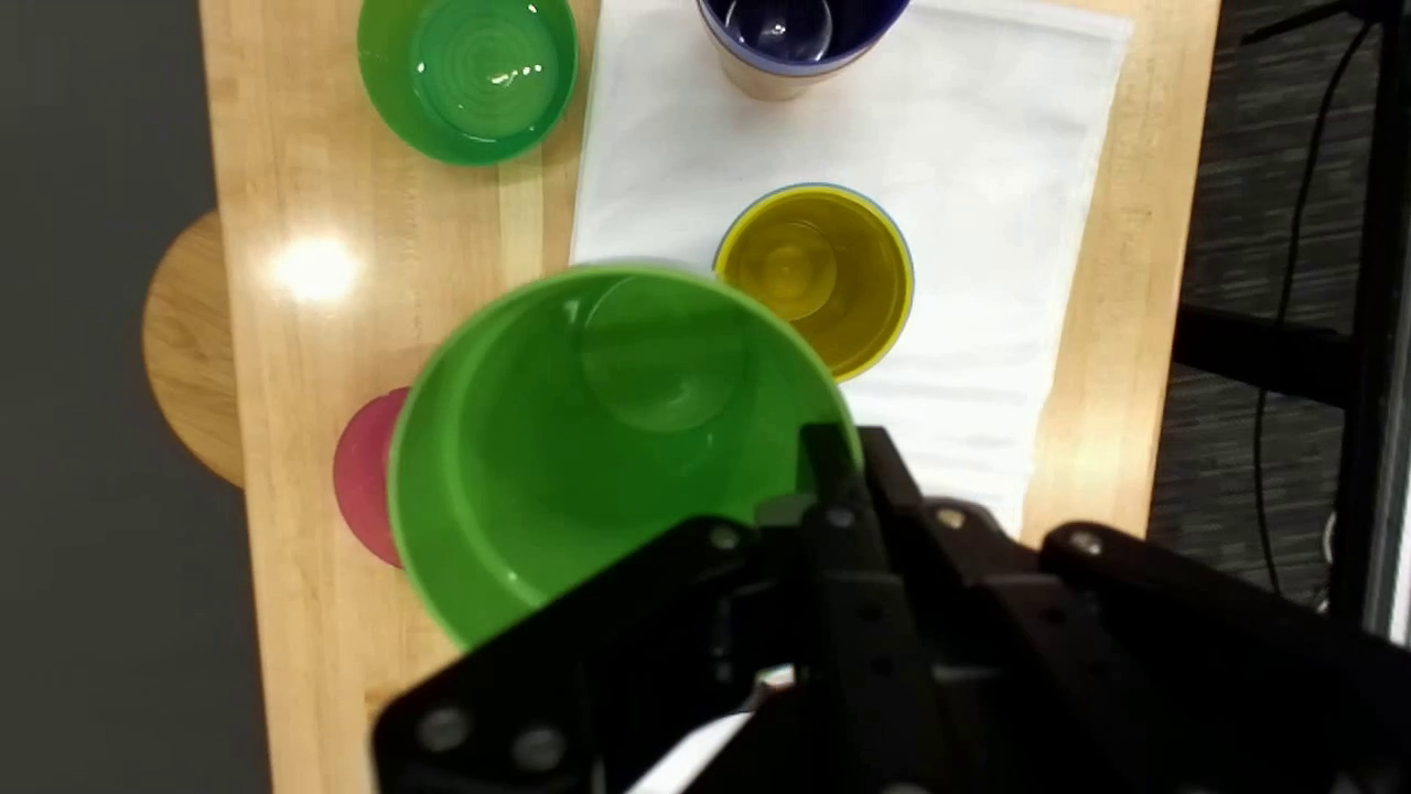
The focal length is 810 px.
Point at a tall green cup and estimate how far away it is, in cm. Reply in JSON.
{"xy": [616, 463], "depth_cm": 24.8}
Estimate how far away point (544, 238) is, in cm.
50.3
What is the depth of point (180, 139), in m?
1.325
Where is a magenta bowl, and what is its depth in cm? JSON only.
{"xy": [369, 480], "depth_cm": 52.0}
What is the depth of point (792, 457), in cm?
21.3
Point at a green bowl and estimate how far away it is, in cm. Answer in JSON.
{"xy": [485, 82], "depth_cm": 48.3}
